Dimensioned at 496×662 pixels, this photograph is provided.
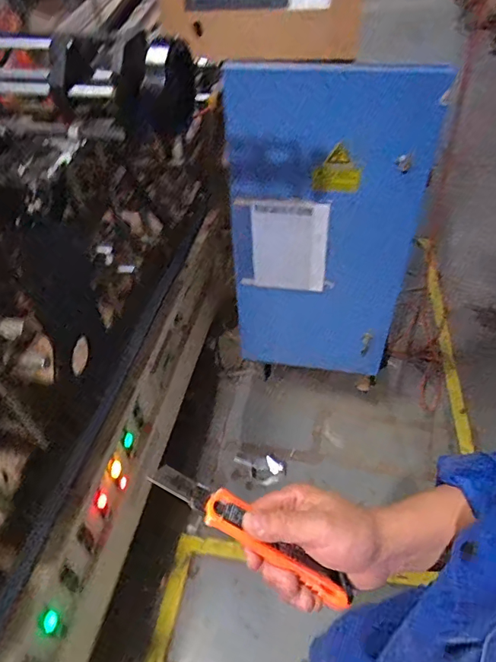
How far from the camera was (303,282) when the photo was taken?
4.735 feet

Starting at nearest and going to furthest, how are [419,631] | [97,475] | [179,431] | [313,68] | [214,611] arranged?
[419,631]
[313,68]
[97,475]
[214,611]
[179,431]

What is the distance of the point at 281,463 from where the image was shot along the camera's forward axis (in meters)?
1.622

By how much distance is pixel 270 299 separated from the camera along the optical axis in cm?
150.9

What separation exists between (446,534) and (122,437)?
0.940 meters

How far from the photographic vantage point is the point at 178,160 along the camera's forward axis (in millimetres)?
1408

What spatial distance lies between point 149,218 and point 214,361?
79.4 centimetres

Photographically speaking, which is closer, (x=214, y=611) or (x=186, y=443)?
(x=214, y=611)

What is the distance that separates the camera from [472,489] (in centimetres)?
41.0

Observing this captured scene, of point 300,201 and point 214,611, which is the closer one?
point 300,201

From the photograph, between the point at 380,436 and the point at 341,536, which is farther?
the point at 380,436

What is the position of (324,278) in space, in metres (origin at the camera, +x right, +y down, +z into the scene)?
(0.230, -0.159, 1.415)

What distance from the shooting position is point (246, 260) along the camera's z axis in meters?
1.421

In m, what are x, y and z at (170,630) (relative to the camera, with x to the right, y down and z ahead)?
(-0.218, 0.846, 1.331)

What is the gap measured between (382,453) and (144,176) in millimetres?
1231

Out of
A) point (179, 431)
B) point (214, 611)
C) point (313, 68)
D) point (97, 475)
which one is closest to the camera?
point (313, 68)

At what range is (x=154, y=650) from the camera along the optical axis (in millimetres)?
1296

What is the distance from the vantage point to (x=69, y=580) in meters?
1.009

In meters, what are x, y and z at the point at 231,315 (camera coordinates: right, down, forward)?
(-0.068, -0.064, 1.945)

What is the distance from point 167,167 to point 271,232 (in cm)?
36.8

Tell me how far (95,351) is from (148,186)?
0.500 metres

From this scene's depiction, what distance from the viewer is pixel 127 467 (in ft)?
3.957

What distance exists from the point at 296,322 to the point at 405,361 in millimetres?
583
